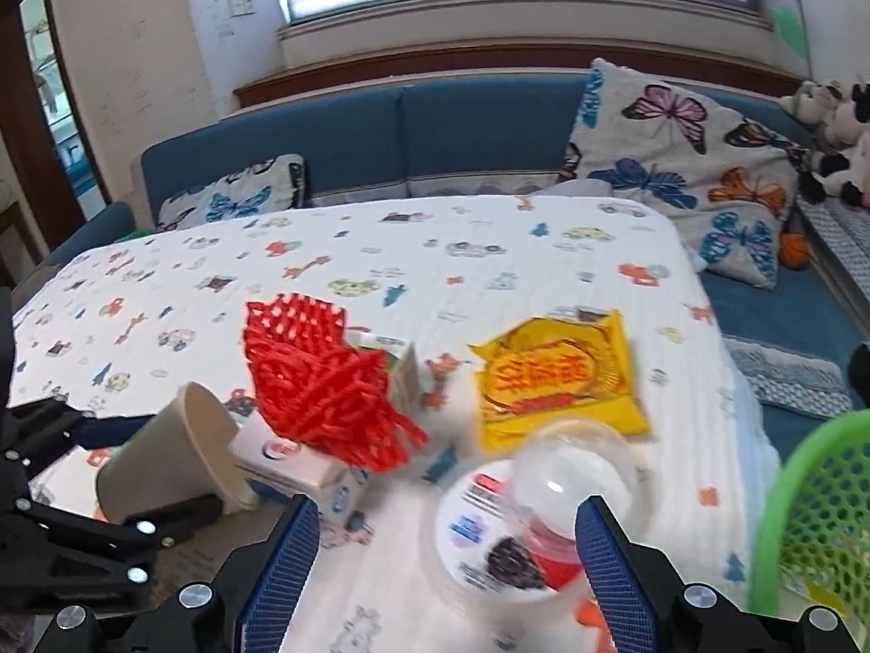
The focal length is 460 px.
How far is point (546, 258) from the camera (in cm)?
39.3
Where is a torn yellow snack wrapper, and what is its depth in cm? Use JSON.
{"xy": [548, 369], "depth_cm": 25.4}
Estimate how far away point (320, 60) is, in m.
1.587
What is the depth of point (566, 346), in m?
0.258
